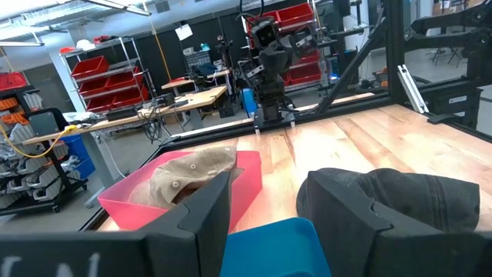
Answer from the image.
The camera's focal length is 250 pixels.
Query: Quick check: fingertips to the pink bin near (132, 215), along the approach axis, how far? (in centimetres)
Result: 24.3 cm.
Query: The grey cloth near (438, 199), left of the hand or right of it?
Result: Right.
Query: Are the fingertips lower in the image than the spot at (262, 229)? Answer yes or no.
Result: No.
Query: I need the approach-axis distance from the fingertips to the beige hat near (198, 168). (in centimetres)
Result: 30.9 cm.
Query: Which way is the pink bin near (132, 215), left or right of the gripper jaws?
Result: Left.
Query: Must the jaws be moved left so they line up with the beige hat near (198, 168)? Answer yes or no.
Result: Yes.
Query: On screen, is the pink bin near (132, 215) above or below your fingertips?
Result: Below.
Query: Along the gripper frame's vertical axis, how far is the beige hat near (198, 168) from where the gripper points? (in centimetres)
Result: Down 14.4 cm.
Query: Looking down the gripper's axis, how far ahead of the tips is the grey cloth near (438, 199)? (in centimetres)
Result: 13.8 cm.
